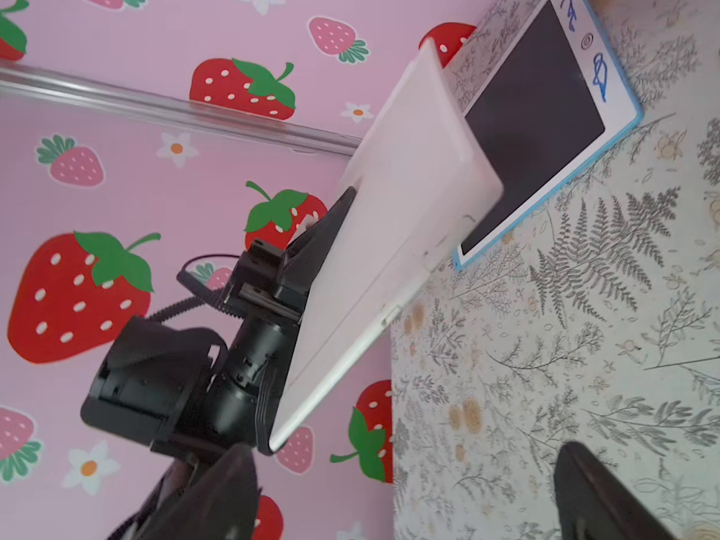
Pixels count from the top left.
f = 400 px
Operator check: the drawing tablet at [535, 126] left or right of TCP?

Looks like right.

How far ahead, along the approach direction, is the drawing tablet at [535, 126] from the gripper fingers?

37.6 cm forward.

